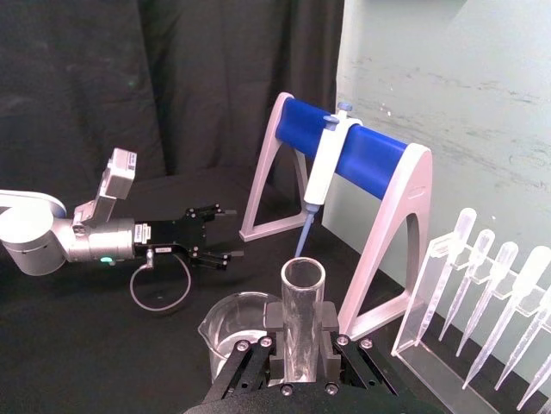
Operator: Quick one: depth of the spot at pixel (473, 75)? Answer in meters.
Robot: 0.667 meters.
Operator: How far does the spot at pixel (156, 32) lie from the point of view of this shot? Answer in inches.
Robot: I'd say 29.0 inches.
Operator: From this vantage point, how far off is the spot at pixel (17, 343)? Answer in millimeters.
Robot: It's about 443 millimeters away.
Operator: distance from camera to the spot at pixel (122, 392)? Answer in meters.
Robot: Its depth is about 0.394 meters.
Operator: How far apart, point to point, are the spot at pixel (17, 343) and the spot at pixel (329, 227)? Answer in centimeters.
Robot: They're about 91.8 centimeters apart.
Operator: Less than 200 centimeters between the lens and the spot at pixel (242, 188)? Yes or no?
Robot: Yes
